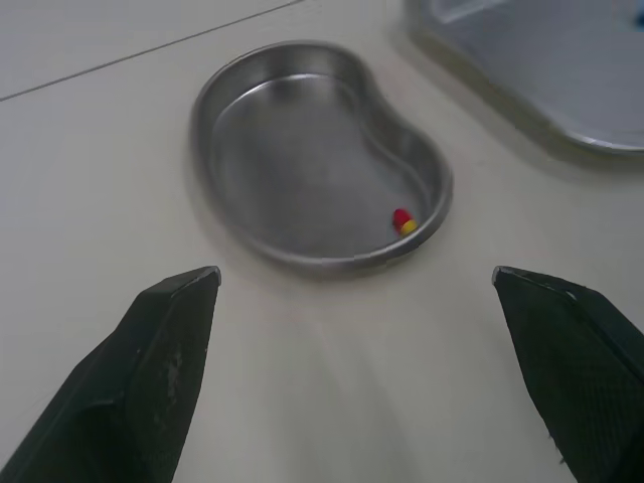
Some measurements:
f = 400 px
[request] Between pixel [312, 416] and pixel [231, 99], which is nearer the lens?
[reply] Pixel [312, 416] is the nearer one.
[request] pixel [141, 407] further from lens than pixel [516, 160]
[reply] Nope
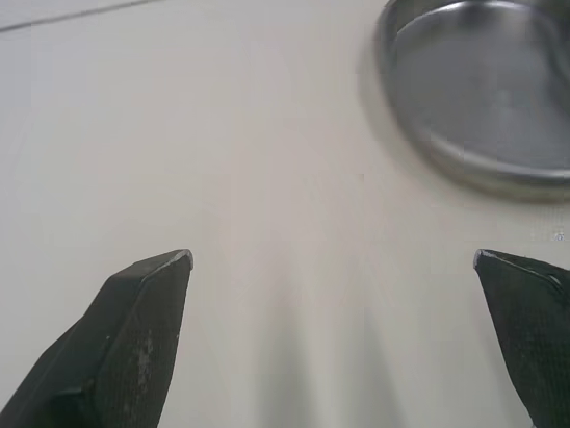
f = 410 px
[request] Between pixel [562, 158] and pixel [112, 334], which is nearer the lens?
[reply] Pixel [112, 334] is the nearer one.
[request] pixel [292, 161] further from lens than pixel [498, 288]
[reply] Yep
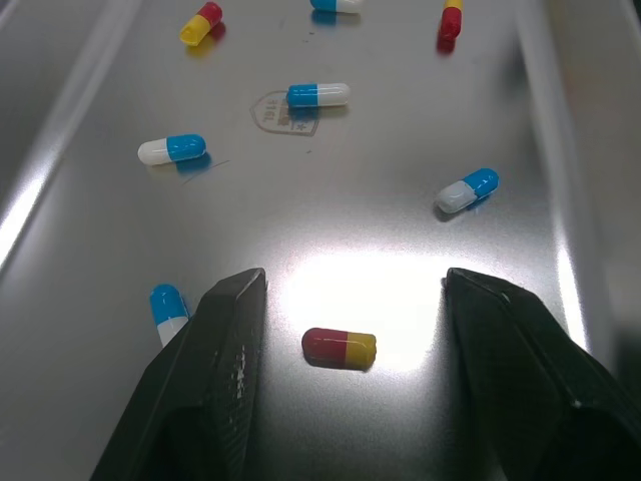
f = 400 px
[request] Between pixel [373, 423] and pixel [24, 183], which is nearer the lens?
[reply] Pixel [373, 423] is the nearer one.
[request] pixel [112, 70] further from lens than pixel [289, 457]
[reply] Yep
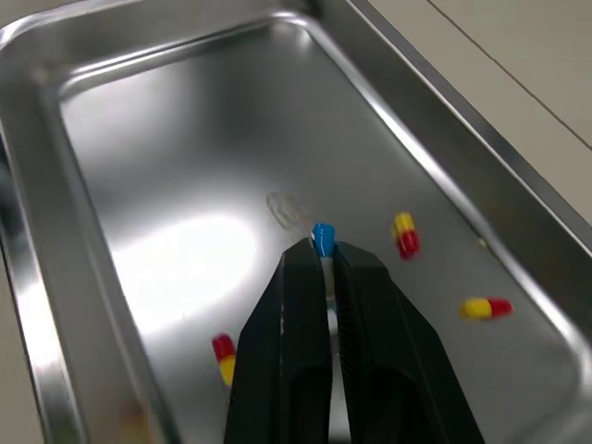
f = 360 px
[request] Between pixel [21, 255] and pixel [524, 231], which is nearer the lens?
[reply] Pixel [21, 255] is the nearer one.
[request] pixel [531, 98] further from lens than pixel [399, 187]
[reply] Yep
